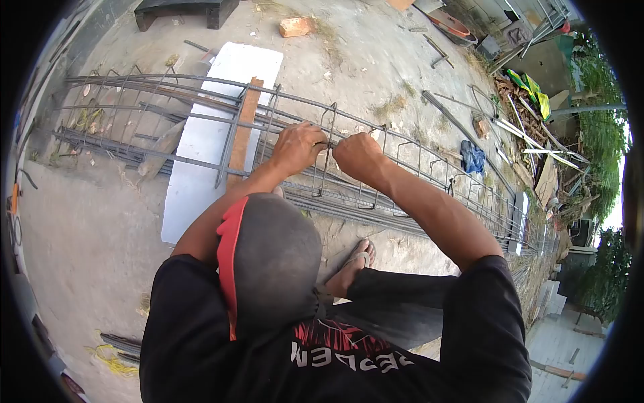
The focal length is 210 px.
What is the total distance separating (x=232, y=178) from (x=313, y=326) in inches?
12.38

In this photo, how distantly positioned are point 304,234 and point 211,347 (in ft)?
0.505

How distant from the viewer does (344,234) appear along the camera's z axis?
2.400 feet

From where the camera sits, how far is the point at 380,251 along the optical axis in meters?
0.781

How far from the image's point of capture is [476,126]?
1.021 metres

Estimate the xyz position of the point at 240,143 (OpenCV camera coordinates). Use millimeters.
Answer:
(-173, -118, 400)

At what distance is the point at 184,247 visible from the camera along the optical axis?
235mm

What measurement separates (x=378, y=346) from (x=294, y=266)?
183 millimetres

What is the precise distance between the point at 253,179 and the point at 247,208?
0.181 m

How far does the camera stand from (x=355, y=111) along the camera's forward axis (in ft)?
2.395

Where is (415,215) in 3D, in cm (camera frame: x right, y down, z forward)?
(14.7, 2.4, 30.5)

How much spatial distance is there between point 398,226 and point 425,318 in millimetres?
457

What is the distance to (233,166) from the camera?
39.4 centimetres

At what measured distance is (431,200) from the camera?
281 millimetres

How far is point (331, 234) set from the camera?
71.3 cm

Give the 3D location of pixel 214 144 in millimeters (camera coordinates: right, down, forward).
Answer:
(-258, -133, 430)

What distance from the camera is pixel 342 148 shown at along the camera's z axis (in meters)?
0.387
